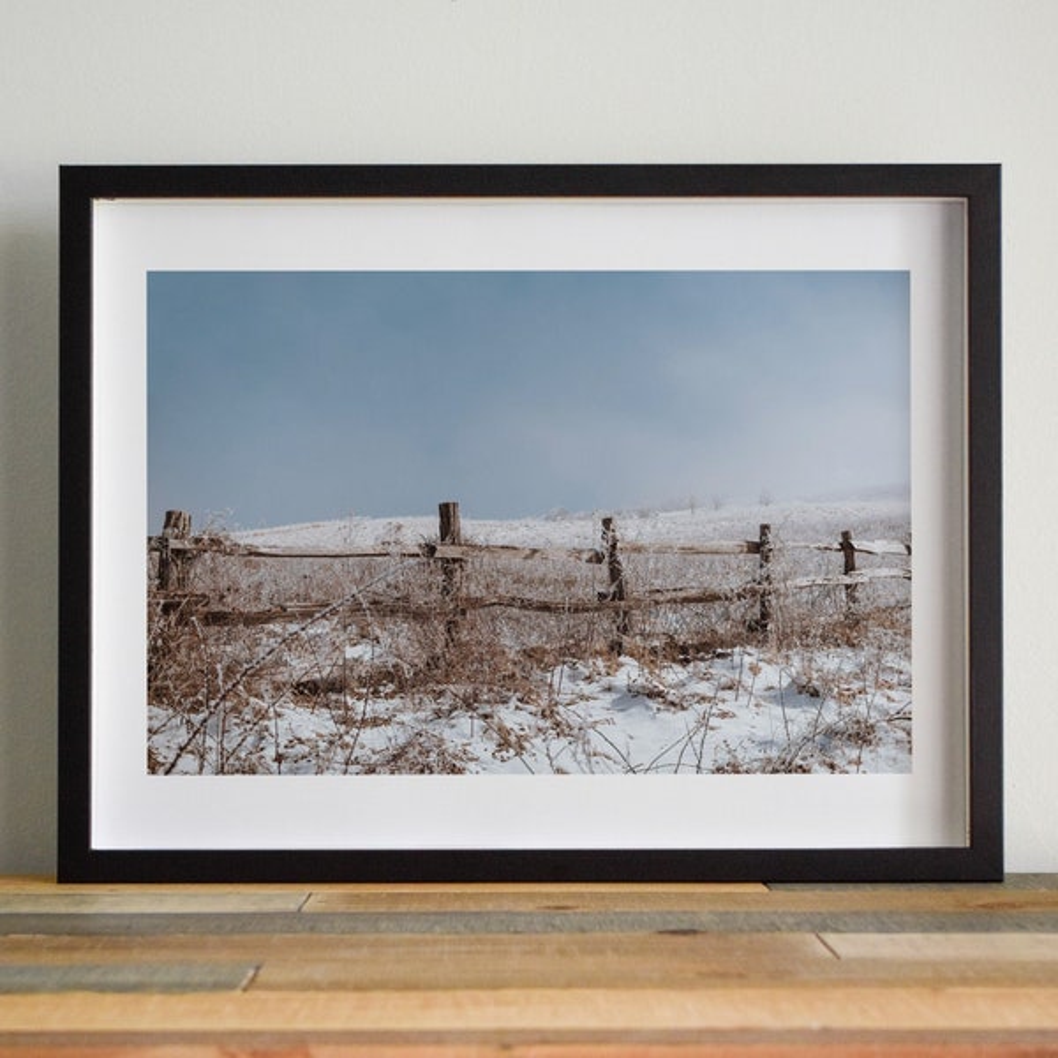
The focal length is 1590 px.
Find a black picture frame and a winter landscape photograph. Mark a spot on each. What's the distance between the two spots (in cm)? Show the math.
Black picture frame: at (538, 863), depth: about 73.3 cm
Winter landscape photograph: at (528, 521), depth: about 74.7 cm
Difference across the image: about 15.8 cm
Depth difference = 74.7 - 73.3 = 1.4 cm
Straight-line distance = sqrt(difference across the image^2 + depth difference^2) = sqrt(15.8^2 + 1.4^2) = 15.9 cm
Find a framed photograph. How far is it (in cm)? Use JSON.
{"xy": [531, 524], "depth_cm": 74.6}
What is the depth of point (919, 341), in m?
0.745
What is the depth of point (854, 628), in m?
0.748
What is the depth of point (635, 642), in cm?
74.9
